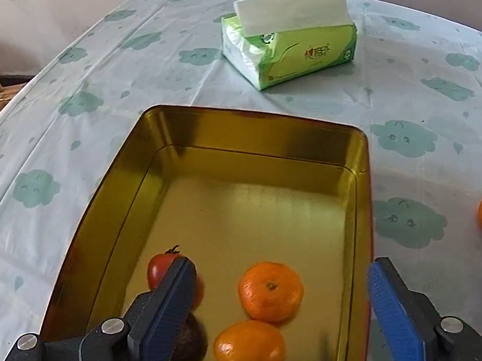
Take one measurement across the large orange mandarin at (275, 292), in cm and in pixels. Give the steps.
Real size ≈ 3.8 cm
Edge pixels: (238, 284), (301, 299)
Size in the image = sqrt((301 - 238)^2 + (299 - 284)^2) = 65 px
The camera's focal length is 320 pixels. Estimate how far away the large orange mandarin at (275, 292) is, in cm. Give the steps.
Depth = focal length * real size / size in the image = 320 * 3.8 / 65 = 18.7 cm
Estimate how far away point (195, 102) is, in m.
0.313
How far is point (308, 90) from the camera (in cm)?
32.8
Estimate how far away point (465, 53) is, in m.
0.413
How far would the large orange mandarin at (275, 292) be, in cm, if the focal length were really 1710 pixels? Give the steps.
Depth = focal length * real size / size in the image = 1710 * 3.8 / 65 = 100.0 cm
